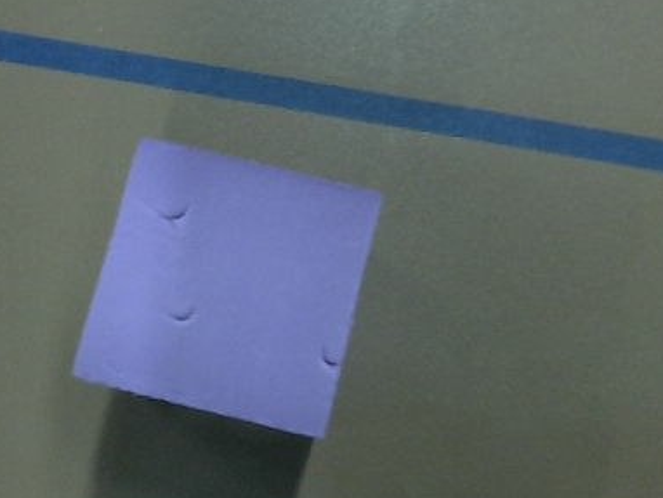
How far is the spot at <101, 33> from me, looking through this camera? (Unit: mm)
261
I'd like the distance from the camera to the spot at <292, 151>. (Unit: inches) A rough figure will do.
10
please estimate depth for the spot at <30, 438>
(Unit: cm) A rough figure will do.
24
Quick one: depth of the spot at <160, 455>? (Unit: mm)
236
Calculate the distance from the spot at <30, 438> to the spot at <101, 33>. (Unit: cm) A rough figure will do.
13
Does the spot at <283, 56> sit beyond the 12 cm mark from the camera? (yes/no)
yes
